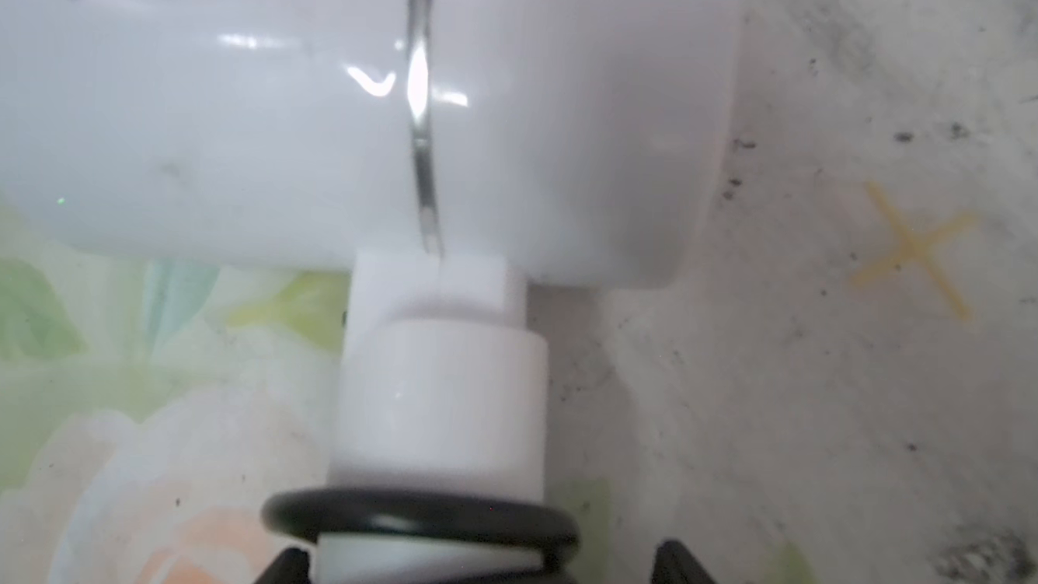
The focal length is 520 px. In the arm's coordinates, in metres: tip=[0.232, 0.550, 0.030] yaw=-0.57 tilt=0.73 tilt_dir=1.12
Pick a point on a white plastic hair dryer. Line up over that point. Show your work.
White plastic hair dryer: at (384, 66)
Where the gripper would land: (479, 569)
Offset right in the image ≈ -0.008 m
Offset up in the image ≈ 0.065 m
Image right, in the arm's axes = (cos(yaw), sin(yaw)) = (cos(-0.57), sin(-0.57)) = (0.842, -0.540)
Image up, in the arm's axes = (-sin(yaw), cos(yaw)) = (0.540, 0.842)
Move = offset right · image right + offset up · image up = -0.008 · (0.842, -0.540) + 0.065 · (0.540, 0.842) = (0.028, 0.059) m
New position = tip + move = (0.232, 0.550) + (0.028, 0.059) = (0.260, 0.609) m
Distance to move = √(0.028² + 0.059²) = 0.065 m
Lined up to begin with (within 0.02 m)? 0.065 ≥ 0.02, so no
